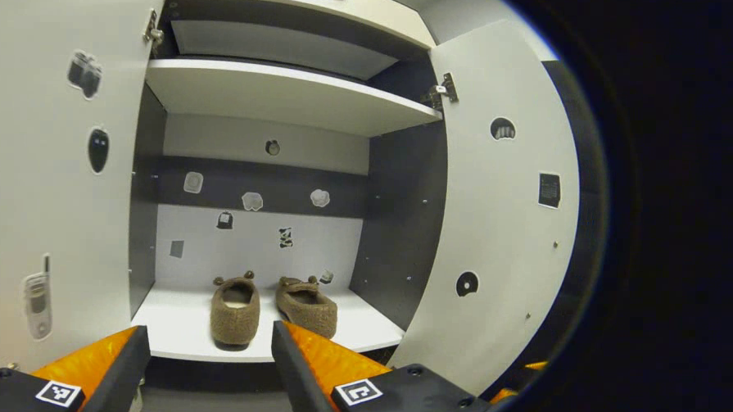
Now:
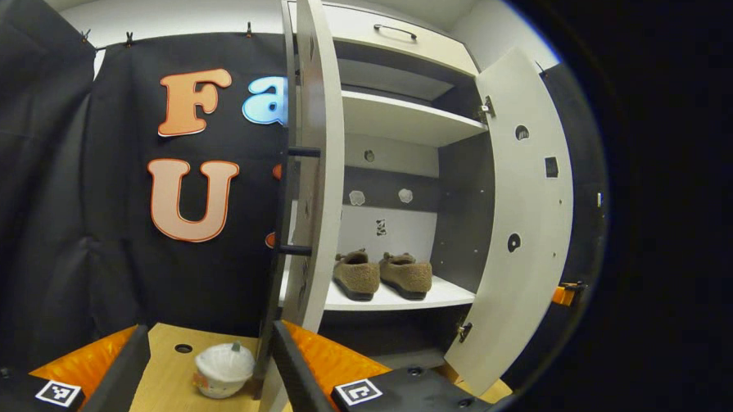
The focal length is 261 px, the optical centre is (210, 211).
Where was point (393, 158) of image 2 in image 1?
[306, 151]
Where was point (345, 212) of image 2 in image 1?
[235, 219]
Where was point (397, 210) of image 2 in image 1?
[308, 217]
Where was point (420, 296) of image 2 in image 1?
hidden
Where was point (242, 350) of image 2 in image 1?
hidden
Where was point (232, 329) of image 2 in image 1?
hidden
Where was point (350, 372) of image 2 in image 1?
on the gripper
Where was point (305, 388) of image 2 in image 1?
on the gripper
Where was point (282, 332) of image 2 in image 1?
on the gripper
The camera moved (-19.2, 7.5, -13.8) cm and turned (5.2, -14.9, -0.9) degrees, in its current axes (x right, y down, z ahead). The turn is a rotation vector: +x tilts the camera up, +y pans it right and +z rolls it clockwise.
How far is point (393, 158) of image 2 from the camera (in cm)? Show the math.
Match in image 1: (306, 151)
Lens distortion: too large to triangulate
Depth ≈ 65.3 cm
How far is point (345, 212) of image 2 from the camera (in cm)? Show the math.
Match in image 1: (235, 219)
Lens distortion: too large to triangulate
Depth ≈ 69.9 cm
